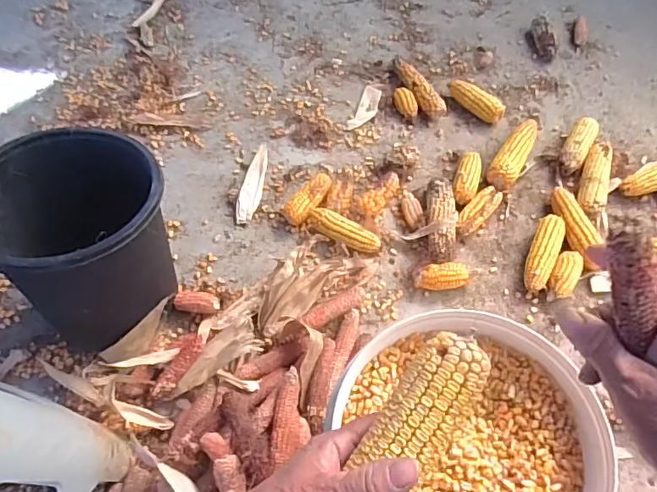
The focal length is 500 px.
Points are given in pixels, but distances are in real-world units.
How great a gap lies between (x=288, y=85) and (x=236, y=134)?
6.93 inches

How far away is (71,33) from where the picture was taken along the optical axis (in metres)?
1.25

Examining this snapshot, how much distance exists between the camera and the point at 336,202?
2.953ft

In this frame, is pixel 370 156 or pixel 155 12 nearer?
pixel 370 156

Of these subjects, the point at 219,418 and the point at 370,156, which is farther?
the point at 370,156

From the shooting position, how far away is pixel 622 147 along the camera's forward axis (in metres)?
1.00

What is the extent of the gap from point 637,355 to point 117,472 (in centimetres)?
63.6

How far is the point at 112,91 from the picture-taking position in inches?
44.41

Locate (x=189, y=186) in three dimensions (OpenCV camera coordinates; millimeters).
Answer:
(-260, -111, 964)

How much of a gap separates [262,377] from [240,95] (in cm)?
64.1

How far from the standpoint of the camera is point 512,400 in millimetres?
514

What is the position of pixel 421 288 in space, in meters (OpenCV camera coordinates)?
(0.151, 0.068, 0.804)

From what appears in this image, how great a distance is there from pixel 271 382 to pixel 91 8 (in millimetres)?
1112

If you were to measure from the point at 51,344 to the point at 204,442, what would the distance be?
1.136 ft

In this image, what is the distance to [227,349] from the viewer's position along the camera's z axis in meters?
0.72

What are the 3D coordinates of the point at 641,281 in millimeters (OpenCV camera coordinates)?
(153, 17, 240)

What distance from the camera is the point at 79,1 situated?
1333mm

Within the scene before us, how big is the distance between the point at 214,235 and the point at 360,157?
12.61 inches

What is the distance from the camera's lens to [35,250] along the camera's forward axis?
0.74 m

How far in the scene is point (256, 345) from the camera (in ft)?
2.27

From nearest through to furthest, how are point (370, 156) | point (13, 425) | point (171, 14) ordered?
point (13, 425) → point (370, 156) → point (171, 14)

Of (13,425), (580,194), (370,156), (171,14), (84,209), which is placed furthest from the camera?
(171,14)

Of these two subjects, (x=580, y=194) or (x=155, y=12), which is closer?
(x=580, y=194)
